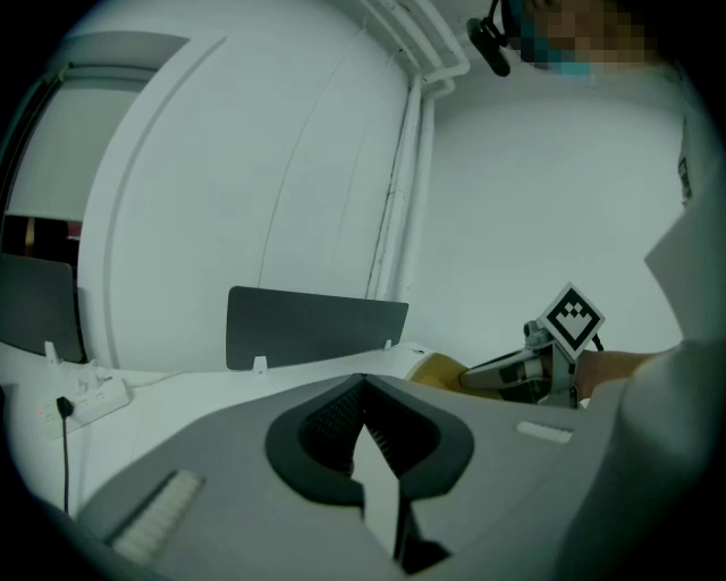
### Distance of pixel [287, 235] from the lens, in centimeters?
53.6 cm or so.

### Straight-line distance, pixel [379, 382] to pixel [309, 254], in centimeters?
The distance is about 58.2 cm.

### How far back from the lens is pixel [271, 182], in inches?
I'd estimate 18.0 in.

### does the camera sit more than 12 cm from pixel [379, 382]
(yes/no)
No.

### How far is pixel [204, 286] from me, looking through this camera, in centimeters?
Roughly 38.3 cm from the viewpoint.

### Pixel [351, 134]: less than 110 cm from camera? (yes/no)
Yes.

